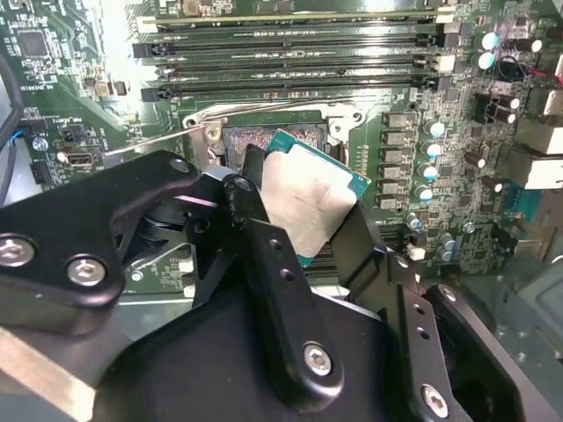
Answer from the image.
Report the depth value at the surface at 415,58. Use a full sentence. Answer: Relative to the camera, the surface at 415,58 sits at a depth of 18.3 centimetres.
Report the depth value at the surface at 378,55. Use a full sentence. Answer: Relative to the camera, the surface at 378,55 sits at a depth of 18.5 centimetres.
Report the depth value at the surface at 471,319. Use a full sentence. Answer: Relative to the camera, the surface at 471,319 sits at a depth of 10.3 centimetres.
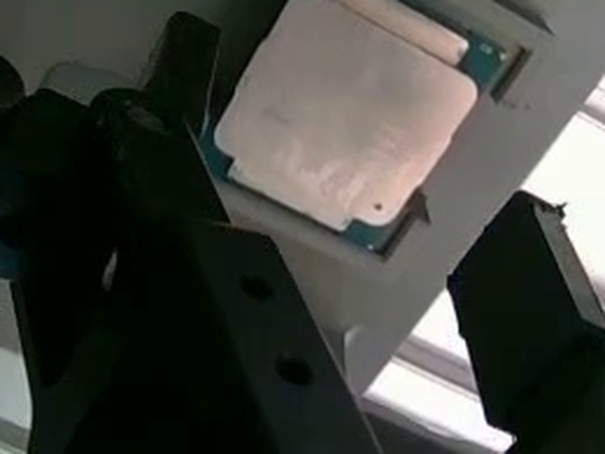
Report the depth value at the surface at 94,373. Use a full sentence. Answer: Relative to the camera, the surface at 94,373 sits at a depth of 9.7 centimetres.
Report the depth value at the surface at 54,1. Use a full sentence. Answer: Relative to the camera, the surface at 54,1 sits at a depth of 18.7 centimetres.
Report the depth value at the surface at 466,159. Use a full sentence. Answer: Relative to the camera, the surface at 466,159 sits at a depth of 20.4 centimetres.
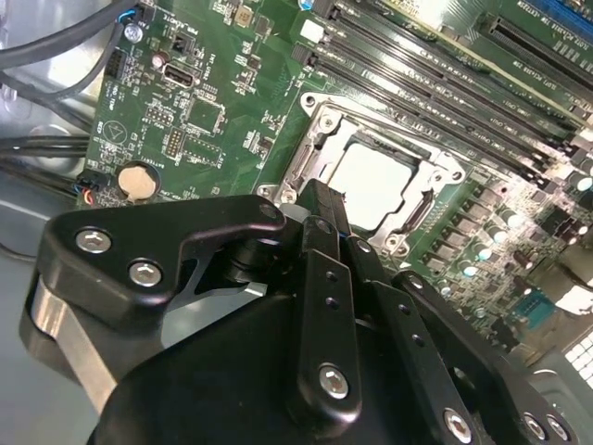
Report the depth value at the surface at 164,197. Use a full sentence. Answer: Relative to the camera, the surface at 164,197 sits at a depth of 21.3 centimetres.
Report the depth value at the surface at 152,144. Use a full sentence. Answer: Relative to the camera, the surface at 152,144 sits at a depth of 19.7 centimetres.
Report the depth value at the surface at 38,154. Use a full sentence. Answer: Relative to the camera, the surface at 38,154 sits at a depth of 20.6 centimetres.
